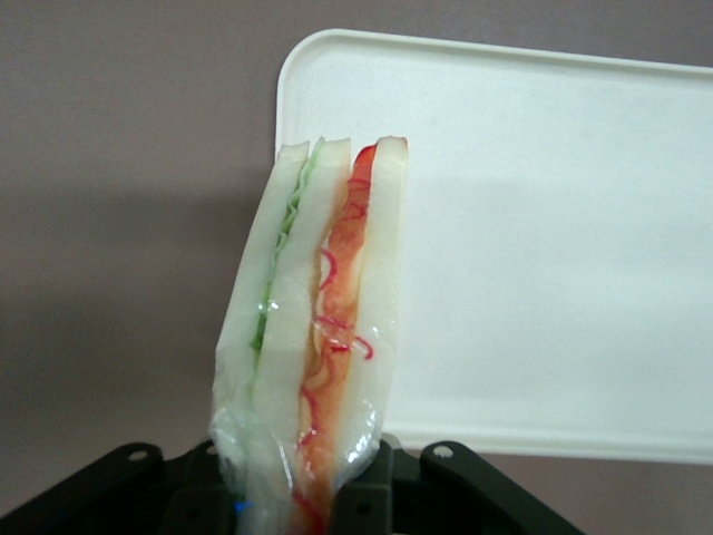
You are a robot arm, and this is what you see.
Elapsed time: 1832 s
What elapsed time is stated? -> The stated elapsed time is 1832 s.
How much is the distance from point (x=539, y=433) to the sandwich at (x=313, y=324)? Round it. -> 0.27 meters.
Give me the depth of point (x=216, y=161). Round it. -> 0.26 meters.
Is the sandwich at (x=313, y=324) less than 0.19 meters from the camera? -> Yes.
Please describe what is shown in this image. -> A black gripper holds a sandwich in clear plastic wrapping above a greyish-brown surface, beside a white tray with rounded corners.
